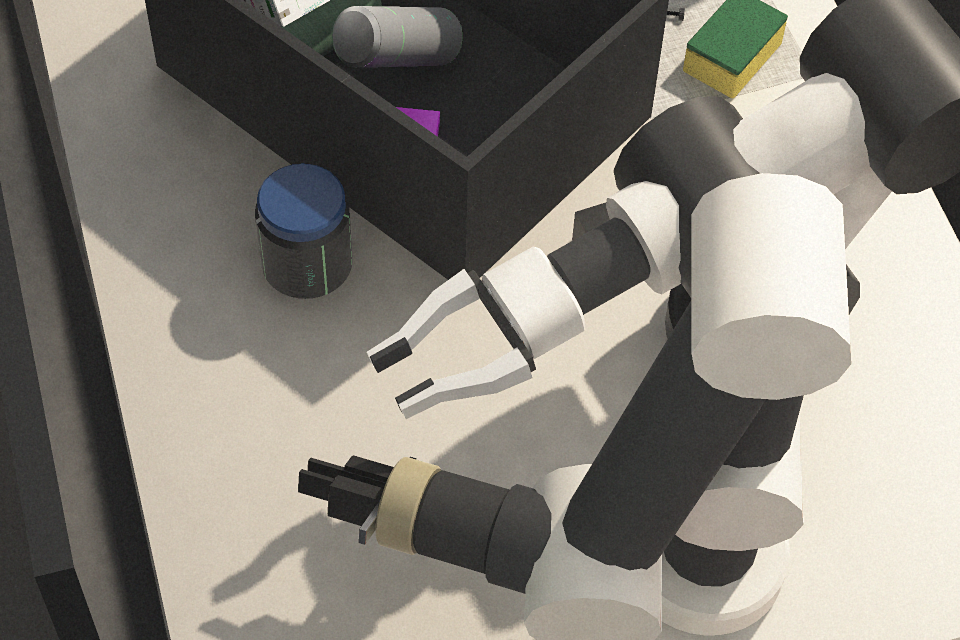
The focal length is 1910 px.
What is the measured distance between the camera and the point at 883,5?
4.586 feet

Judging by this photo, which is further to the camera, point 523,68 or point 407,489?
point 523,68

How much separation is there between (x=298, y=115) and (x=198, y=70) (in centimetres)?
13.4

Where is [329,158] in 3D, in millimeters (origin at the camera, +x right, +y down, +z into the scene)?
(-130, -140, 1655)

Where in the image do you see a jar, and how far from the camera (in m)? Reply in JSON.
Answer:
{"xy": [304, 231], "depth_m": 1.557}

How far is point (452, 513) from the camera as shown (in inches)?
53.79

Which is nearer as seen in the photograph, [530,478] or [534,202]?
[530,478]

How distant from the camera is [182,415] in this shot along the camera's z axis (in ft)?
5.160

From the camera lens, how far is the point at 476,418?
1577mm

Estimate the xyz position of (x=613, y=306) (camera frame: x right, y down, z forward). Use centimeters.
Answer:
(11.5, -1.2, 164.1)

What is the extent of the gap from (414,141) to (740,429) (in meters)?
0.428

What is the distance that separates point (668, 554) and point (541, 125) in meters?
0.366

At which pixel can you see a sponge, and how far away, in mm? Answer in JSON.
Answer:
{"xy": [734, 44], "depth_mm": 1753}

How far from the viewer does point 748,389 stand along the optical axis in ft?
3.895

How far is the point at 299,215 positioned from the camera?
1.565 metres

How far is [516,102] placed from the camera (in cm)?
175.7

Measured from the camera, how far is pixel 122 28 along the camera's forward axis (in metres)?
1.800

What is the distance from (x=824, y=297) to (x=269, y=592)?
559 millimetres

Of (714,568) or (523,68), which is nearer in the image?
(714,568)
